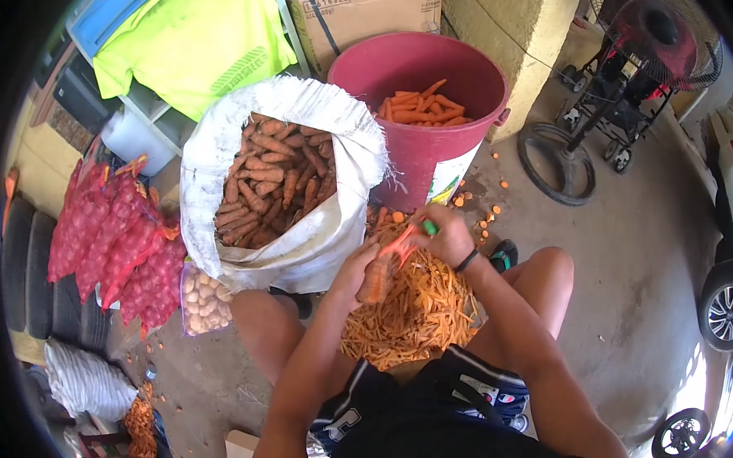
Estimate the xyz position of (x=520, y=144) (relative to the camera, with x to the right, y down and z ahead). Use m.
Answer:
(0.728, -0.415, 1.012)

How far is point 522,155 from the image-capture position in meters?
1.013

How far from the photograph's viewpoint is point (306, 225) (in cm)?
52.0

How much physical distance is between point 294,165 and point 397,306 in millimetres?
487

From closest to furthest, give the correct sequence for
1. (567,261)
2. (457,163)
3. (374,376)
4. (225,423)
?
(567,261) → (374,376) → (457,163) → (225,423)

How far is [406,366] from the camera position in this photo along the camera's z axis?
1.765 feet

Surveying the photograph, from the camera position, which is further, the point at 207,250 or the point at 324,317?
the point at 207,250

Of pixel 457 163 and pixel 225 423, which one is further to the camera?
pixel 225 423

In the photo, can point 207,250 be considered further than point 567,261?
Yes

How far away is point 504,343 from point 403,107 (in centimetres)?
78.2

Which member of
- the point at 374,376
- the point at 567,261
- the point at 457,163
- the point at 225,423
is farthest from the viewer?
the point at 225,423

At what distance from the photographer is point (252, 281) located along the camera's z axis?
582 millimetres

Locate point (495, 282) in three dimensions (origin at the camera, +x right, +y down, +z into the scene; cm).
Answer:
(20.7, 8.5, 36.8)

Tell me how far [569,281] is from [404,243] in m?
0.331

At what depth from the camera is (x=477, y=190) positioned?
0.993 metres

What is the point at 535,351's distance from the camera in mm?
284

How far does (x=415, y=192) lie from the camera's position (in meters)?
0.763

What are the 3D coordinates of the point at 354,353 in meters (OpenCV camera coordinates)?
(-0.049, 0.434, 0.820)

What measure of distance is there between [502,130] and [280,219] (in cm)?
99.8

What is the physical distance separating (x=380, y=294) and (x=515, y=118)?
1050 millimetres

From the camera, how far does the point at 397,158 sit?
0.593 metres

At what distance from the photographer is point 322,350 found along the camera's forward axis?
1.218 feet

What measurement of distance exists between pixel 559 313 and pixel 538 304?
0.057 m
